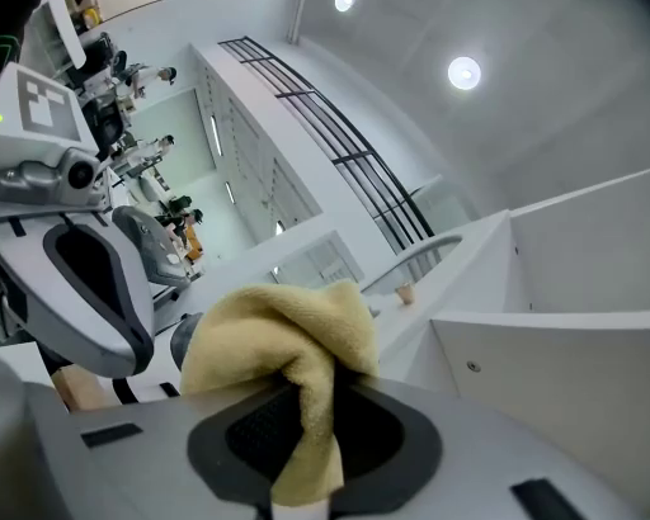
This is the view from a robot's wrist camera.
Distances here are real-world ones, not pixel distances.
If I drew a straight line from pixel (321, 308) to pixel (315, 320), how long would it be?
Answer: 0.6 centimeters
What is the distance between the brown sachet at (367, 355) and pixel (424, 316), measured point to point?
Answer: I don't see the brown sachet anywhere in the frame.
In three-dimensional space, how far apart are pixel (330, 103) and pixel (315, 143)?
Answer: 131.3 centimeters
